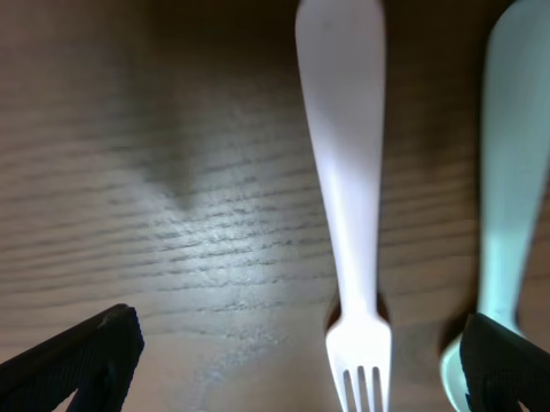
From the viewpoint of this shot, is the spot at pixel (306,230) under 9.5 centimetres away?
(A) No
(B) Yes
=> (A) No
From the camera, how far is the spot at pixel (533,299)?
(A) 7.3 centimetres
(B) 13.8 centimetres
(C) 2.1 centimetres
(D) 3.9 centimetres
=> (B) 13.8 centimetres
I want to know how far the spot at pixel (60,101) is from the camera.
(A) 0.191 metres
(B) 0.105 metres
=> (B) 0.105 metres
